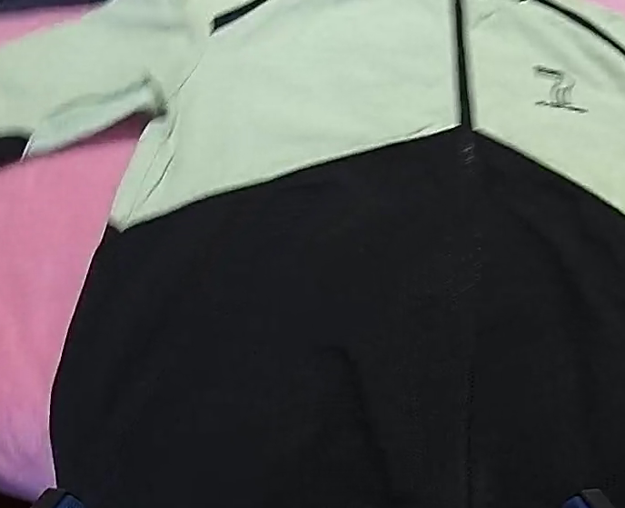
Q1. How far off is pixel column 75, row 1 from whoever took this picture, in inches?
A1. 22.2

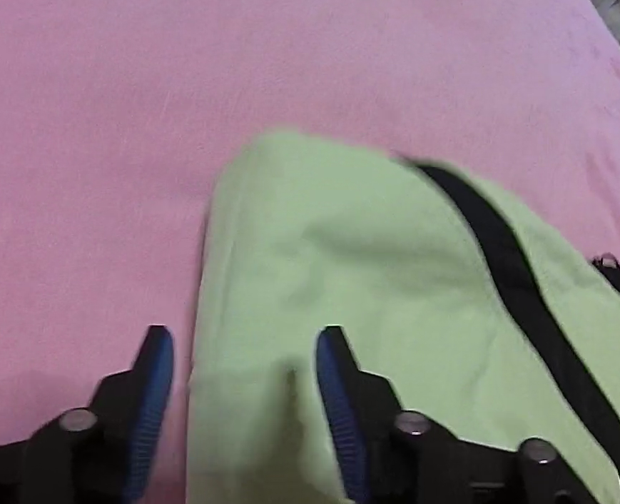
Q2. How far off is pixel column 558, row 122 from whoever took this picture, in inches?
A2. 13.4

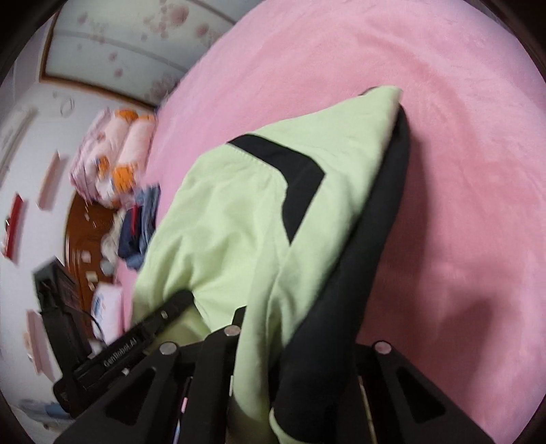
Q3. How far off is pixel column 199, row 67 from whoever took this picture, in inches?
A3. 34.8

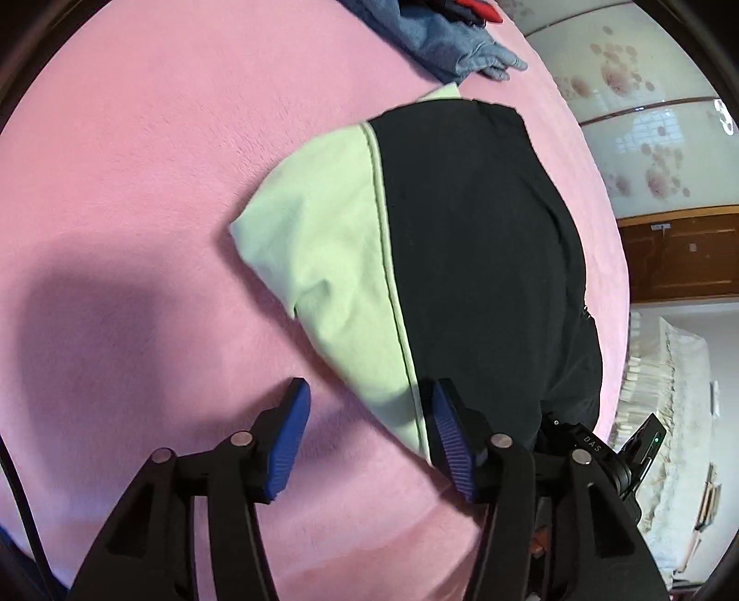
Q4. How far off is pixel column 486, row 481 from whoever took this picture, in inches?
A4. 2.4

